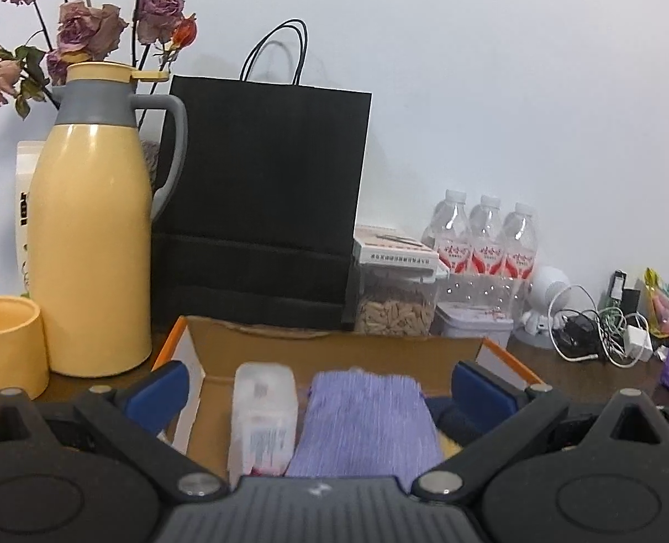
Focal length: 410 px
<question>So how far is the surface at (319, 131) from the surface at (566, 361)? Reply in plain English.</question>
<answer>Roughly 51.8 cm in a straight line.</answer>
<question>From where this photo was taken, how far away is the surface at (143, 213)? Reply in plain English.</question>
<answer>That's 37.7 cm.</answer>
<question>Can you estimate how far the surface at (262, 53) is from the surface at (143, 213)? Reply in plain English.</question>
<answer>The distance is about 32.6 cm.</answer>
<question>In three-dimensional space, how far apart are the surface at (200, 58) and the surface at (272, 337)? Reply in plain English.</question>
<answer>Close to 42.9 cm.</answer>
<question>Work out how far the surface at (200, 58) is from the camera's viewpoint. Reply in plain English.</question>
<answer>I'd say 53.5 cm.</answer>
